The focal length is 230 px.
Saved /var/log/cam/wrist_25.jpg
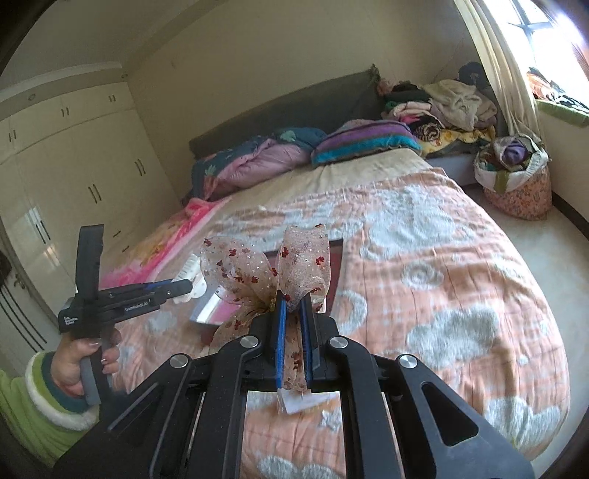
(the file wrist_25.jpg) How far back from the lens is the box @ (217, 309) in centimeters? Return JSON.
{"result_cm": 48.3}
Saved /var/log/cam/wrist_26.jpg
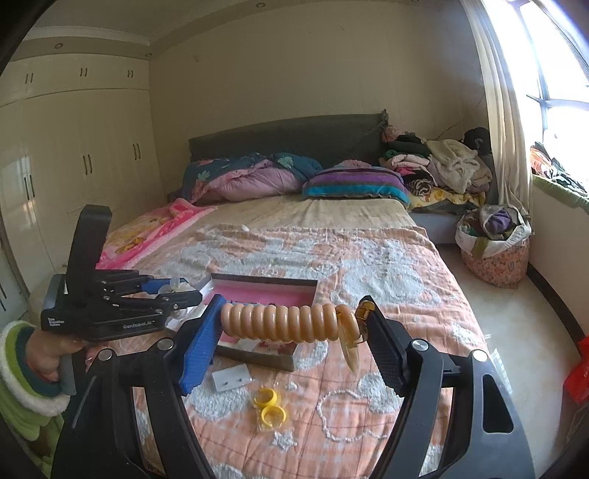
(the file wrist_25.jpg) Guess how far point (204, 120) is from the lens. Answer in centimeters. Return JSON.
{"result_cm": 227.1}
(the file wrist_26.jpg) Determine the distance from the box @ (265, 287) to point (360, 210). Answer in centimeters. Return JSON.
{"result_cm": 70.3}
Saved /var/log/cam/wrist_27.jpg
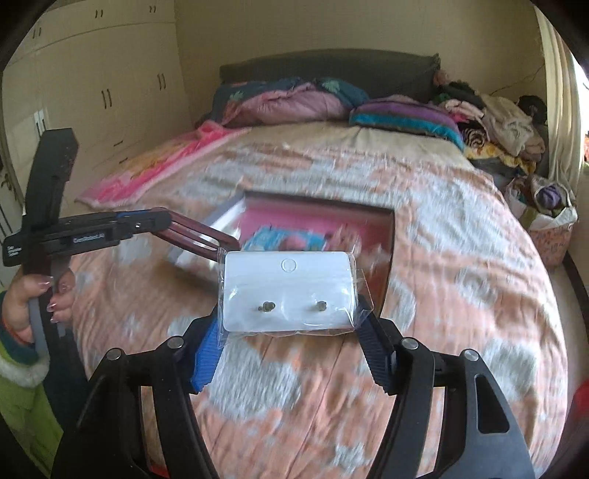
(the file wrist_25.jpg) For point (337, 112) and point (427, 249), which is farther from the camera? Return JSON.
{"result": "point (337, 112)"}
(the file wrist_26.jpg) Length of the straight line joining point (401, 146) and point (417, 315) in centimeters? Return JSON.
{"result_cm": 164.8}
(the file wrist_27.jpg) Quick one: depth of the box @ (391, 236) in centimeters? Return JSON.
{"result_cm": 30.8}
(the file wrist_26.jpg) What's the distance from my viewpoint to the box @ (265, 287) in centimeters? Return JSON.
{"result_cm": 55.3}
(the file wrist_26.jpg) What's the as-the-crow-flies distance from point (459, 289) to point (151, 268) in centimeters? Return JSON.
{"result_cm": 98.3}
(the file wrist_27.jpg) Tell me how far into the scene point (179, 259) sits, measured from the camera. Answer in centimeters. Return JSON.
{"result_cm": 32.6}
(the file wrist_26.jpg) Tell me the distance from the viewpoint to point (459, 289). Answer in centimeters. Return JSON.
{"result_cm": 44.0}
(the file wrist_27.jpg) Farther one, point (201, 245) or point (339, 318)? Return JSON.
{"result": "point (201, 245)"}
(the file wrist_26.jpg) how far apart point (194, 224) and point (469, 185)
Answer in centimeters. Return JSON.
{"result_cm": 186.2}
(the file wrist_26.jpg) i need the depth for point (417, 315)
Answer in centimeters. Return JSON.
{"result_cm": 38.3}
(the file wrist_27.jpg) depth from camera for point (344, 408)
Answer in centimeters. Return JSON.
{"result_cm": 16.6}
